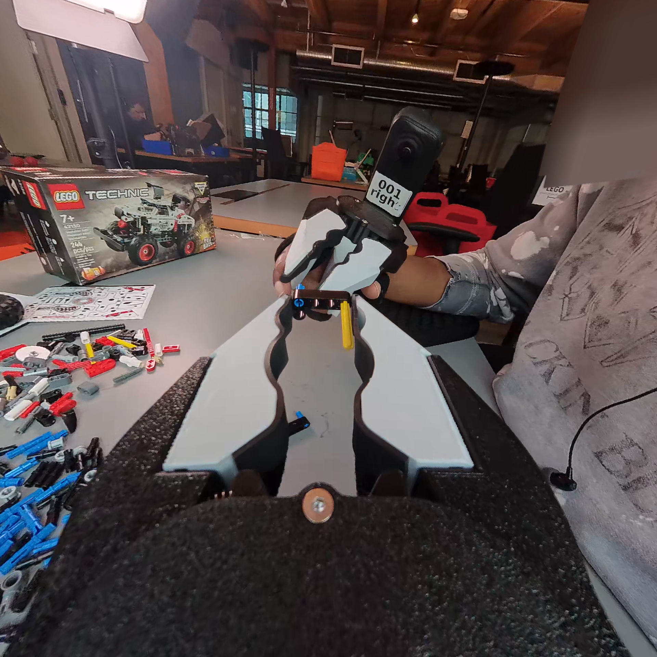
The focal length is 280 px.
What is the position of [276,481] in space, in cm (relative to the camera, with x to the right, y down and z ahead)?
(-3.8, 11.1, 20.0)

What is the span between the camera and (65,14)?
46.0 centimetres

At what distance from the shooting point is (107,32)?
0.497 meters

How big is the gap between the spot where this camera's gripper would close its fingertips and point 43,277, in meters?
0.508

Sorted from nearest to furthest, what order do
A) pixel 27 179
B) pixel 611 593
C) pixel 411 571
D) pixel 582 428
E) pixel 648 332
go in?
pixel 411 571, pixel 611 593, pixel 648 332, pixel 582 428, pixel 27 179

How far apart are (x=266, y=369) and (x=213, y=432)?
25 millimetres

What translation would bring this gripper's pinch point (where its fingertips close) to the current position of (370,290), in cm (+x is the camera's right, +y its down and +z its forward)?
(3.7, -1.9, 9.0)

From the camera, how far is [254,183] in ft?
4.645

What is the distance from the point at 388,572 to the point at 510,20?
6.691 m

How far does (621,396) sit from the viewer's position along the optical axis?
0.637 ft

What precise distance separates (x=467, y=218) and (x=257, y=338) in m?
1.113

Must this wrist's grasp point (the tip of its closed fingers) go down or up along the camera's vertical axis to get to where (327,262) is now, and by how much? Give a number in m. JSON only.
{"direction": "up", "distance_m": 0.047}

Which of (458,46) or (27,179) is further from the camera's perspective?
(458,46)

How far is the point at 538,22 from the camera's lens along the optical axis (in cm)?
383.1

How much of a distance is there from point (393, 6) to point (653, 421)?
21.895 ft

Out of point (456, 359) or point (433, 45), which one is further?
point (433, 45)

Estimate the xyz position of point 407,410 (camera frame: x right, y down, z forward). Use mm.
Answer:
(22, 22, 76)

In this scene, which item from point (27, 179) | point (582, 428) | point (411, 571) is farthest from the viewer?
point (27, 179)

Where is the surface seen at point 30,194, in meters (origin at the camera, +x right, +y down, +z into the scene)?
(-0.375, -0.169, 0.347)

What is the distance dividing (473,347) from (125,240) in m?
0.549

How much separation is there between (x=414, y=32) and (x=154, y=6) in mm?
6521

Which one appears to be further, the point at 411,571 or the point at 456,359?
the point at 456,359

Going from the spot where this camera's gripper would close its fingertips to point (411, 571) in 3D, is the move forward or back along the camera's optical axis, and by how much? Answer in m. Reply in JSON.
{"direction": "back", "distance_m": 0.109}

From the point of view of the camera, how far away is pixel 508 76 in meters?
4.744

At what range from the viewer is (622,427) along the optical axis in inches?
7.44

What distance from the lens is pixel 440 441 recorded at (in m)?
0.068

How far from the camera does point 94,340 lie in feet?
1.017
